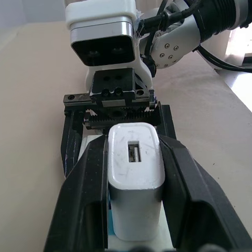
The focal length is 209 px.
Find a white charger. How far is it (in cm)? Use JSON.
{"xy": [135, 178], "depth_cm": 7.6}
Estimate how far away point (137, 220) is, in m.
0.088
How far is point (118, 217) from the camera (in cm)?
8.8
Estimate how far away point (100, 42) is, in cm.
13.1
